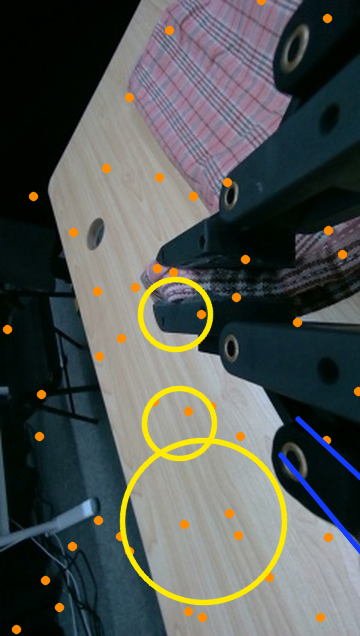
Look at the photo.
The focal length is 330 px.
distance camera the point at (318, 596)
Maybe 213 millimeters.
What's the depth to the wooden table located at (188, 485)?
Looks like 303 millimeters.
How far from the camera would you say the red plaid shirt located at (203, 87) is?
340 millimeters, roughly.
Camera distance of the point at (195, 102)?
The camera is 346 millimeters from the point at (195, 102).
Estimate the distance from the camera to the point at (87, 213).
The camera is 518 millimeters from the point at (87, 213).
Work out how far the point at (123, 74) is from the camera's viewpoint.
Maybe 500 millimeters.
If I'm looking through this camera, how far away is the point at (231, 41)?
I'd say 316 millimeters.
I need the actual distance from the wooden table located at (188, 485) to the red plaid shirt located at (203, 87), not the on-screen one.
Just about 400 millimeters.
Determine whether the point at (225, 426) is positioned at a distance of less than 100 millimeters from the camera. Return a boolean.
False
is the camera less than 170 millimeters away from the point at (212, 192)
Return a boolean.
False
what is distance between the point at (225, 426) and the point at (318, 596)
Estimated: 124 millimeters.
